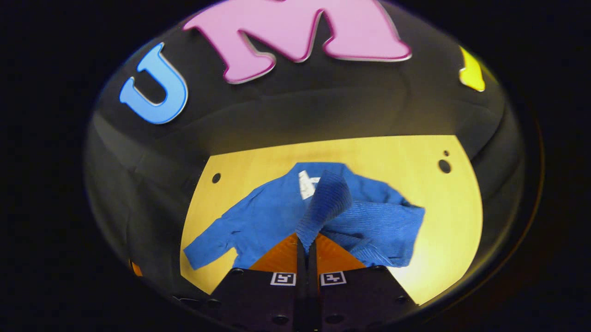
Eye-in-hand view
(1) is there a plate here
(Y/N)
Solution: N.
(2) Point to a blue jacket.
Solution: <277, 216>
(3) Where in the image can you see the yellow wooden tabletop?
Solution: <415, 184>
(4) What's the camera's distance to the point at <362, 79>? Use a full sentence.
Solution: From the lens, the point at <362, 79> is about 231 mm away.
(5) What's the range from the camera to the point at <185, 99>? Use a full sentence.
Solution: The camera is separated from the point at <185, 99> by 276 mm.
